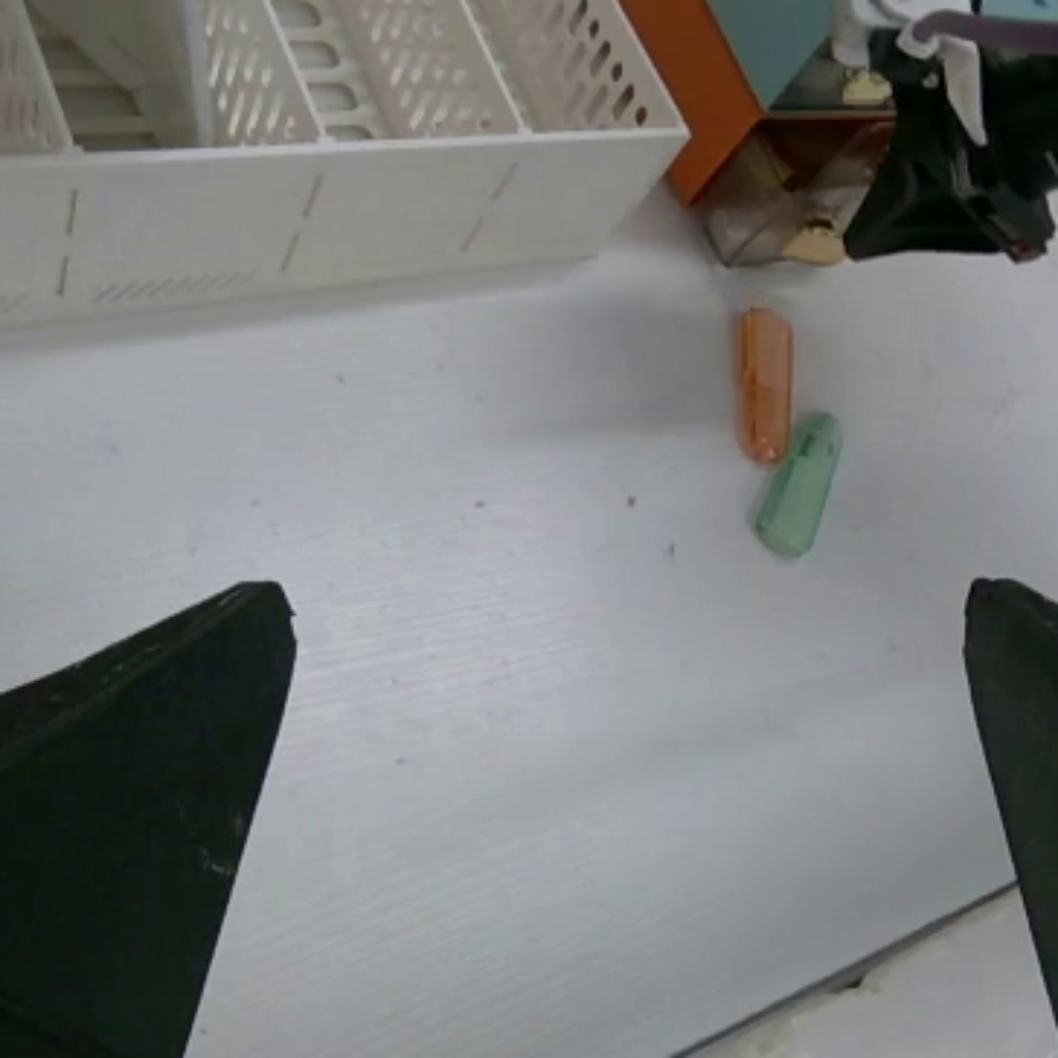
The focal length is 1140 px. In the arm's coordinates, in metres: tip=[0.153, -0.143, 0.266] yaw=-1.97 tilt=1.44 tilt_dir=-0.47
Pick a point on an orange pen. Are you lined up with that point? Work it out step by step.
Orange pen: at (762, 385)
Spot straight below the gripper: (243, 915)
Error right in the image ≈ 0.195 m
Error up in the image ≈ 0.254 m
Image right, in the arm's axes = (cos(yaw), sin(yaw)) = (cos(-1.97), sin(-1.97)) = (-0.389, -0.921)
Image up, in the arm's axes = (-sin(yaw), cos(yaw)) = (0.921, -0.389)
Move = error right * image right + error up * image up = 0.195 * (-0.389, -0.921) + 0.254 * (0.921, -0.389) = (0.158, -0.278) m
Goal = tip + move = (0.153, -0.143) + (0.158, -0.278) = (0.311, -0.421) m
Length of the move = sqrt(0.158^2 + (-0.278)^2) = 0.320 m
Lined up (within 0.02 m)? 0.320 >= 0.02, so no
